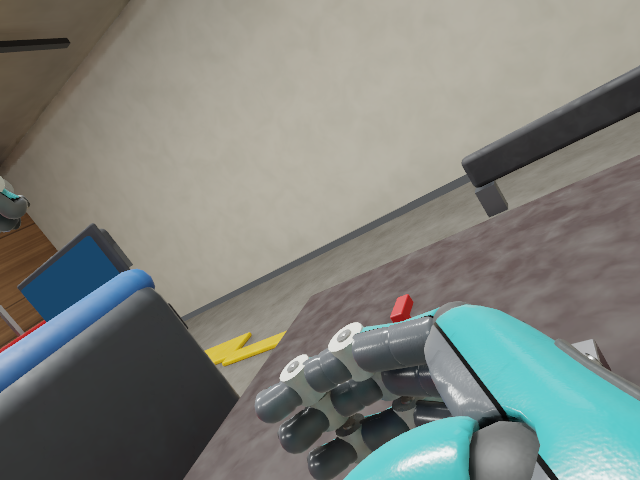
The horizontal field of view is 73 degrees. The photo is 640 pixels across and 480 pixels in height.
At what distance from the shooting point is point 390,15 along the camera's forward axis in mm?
4530

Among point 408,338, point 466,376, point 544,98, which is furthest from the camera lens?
point 544,98

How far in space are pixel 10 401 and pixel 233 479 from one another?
17.63 inches

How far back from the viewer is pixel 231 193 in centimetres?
624.1

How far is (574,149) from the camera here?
3629 mm

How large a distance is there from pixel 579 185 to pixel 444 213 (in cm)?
347.1

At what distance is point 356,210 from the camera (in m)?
5.64

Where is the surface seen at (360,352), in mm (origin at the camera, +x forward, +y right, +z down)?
(102, 9, 26)

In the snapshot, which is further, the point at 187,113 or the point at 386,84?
the point at 187,113

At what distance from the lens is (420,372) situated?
102 mm

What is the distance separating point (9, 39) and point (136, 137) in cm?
191.9

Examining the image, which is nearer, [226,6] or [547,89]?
[547,89]

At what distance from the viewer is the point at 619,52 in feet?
13.09

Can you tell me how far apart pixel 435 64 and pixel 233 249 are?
151.67 inches

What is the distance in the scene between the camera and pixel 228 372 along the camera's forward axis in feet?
12.52

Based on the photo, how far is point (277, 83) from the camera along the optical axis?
5287 millimetres

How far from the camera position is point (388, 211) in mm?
5489

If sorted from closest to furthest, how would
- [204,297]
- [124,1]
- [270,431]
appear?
1. [270,431]
2. [124,1]
3. [204,297]

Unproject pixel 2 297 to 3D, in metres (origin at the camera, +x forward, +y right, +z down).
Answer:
(7.263, -5.291, 0.958)

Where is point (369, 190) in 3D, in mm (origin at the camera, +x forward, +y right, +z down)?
(5458, 620, -620)

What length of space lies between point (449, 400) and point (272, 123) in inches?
224.80

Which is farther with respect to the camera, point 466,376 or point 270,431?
point 270,431

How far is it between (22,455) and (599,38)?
499.2cm
